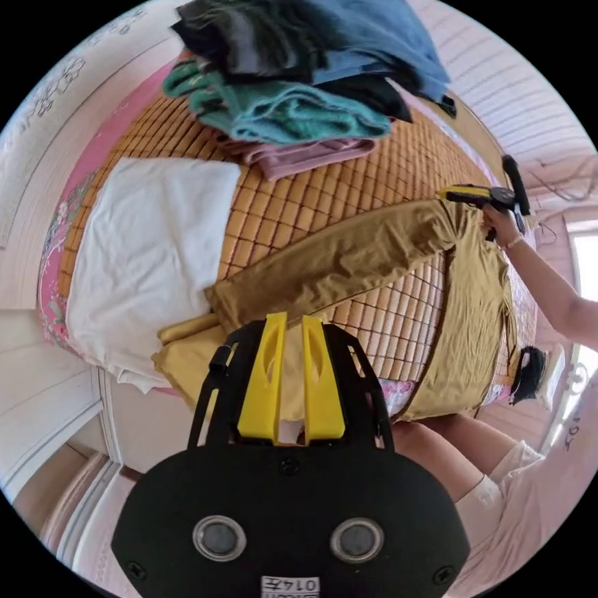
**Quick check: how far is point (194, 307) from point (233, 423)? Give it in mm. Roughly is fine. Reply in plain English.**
Around 182 mm.

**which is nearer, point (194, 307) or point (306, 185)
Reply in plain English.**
Point (194, 307) is the nearer one.

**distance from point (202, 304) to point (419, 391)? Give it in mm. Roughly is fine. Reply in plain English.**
roughly 401 mm

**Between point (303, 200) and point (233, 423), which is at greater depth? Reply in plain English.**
Point (303, 200) lies farther out.

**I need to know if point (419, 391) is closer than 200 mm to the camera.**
nope

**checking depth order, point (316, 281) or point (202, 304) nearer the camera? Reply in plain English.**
Point (202, 304) is the nearer one.

